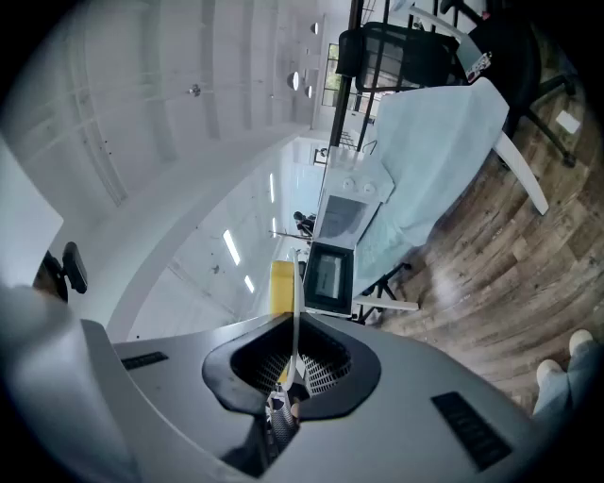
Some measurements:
For the log: distance between the point at x=197, y=328 and the point at x=324, y=229? Give it in m.
4.087 m.

Of the two, the point at x=185, y=291 and the point at x=324, y=229, which is closest to the camera?
The point at x=324, y=229.

Is the point at x=382, y=149 nearer to the camera than the point at x=186, y=266, or the other way round?
The point at x=382, y=149.

When you look at this photo, can you tell me which of the two, the point at x=402, y=233 or the point at x=370, y=235, is positioned farther away from the camera that took it?
The point at x=370, y=235.

What's the camera depth reading for the point at x=197, y=328? Give it in m.
2.789 m.

Next, the distance between the point at x=186, y=266 and the point at x=382, y=149. Give it in m.
3.574 m.

